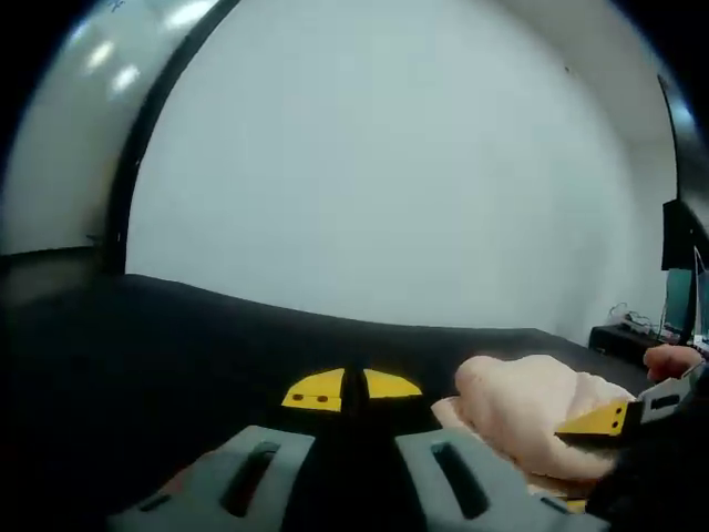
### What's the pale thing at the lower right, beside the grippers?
A crumpled, cream-coloured cloth

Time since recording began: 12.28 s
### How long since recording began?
12.28 s

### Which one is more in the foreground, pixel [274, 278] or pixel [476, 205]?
pixel [274, 278]

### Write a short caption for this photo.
Yellow-tipped grippers work with a crumpled pale cloth on a black surface in front of a white wall.

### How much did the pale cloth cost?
The photo doesn't show what the cloth cost, so I can't tell.

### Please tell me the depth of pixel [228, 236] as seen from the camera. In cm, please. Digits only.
41.2

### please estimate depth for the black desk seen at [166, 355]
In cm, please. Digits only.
16.4

